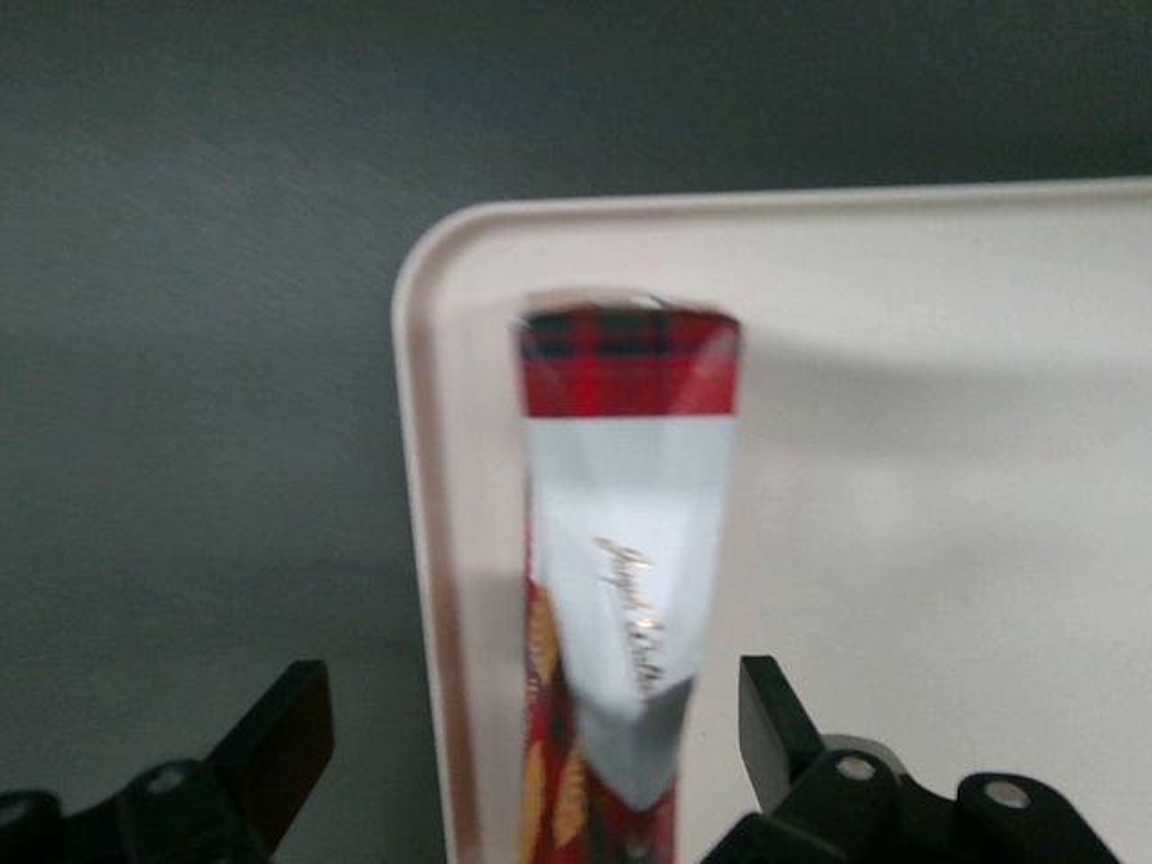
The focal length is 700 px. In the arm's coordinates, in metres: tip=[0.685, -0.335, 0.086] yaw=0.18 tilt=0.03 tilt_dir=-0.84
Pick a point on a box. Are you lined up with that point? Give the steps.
Box: pixel (629, 596)
Where the gripper would land: (530, 649)
Error right in the image ≈ 0.021 m
Error up in the image ≈ 0.029 m
Image right, in the arm's axes = (cos(yaw), sin(yaw)) = (cos(0.18), sin(0.18)) = (0.984, 0.179)
Image up, in the arm's axes = (-sin(yaw), cos(yaw)) = (-0.179, 0.984)
Move = error right × image right + error up × image up = 0.021 × (0.984, 0.179) + 0.029 × (-0.179, 0.984) = (0.015, 0.032) m
Goal = tip + move = (0.685, -0.335) + (0.015, 0.032) = (0.700, -0.303) m
Distance to move = √(0.015² + 0.032²) = 0.035 m
Lined up (within 0.02 m)? 0.035 ≥ 0.02, so no
